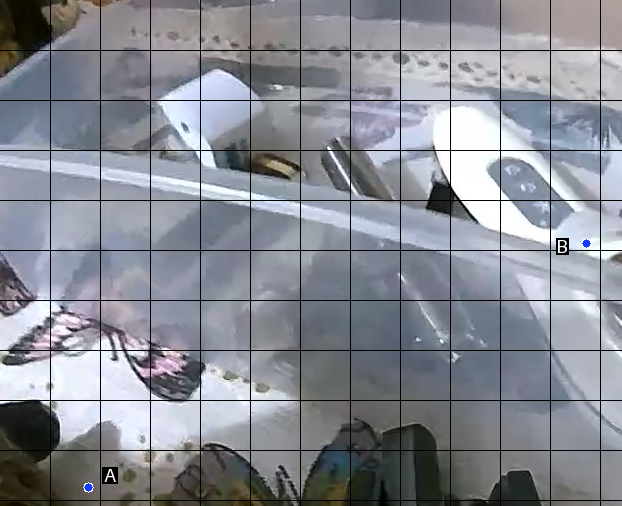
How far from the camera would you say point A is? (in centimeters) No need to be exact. 14 centimetres
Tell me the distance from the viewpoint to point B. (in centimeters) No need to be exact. 12 centimetres
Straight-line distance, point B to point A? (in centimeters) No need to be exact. 14 centimetres
